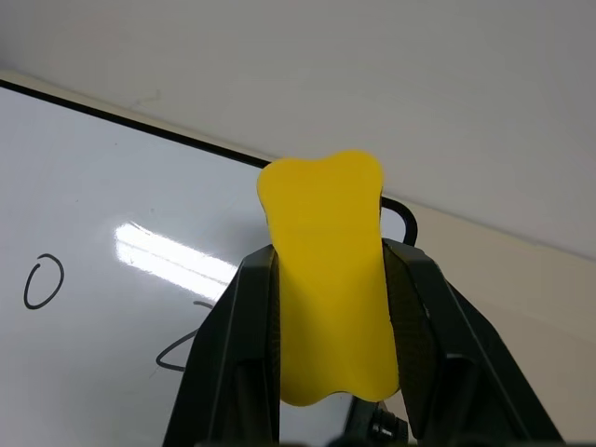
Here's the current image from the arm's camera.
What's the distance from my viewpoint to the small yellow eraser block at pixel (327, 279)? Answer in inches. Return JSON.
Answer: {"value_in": 3.7}
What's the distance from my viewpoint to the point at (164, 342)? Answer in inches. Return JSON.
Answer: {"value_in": 5.9}
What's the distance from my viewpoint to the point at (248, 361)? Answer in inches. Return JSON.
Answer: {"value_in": 2.4}
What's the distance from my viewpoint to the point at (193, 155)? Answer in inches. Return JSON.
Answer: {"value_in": 7.2}
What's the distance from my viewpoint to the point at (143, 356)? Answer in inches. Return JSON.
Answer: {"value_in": 5.9}
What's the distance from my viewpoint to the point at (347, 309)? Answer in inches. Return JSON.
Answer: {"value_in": 3.6}
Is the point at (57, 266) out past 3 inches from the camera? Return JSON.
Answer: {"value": true}
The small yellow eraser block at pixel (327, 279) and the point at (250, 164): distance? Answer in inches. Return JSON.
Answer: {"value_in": 3.9}
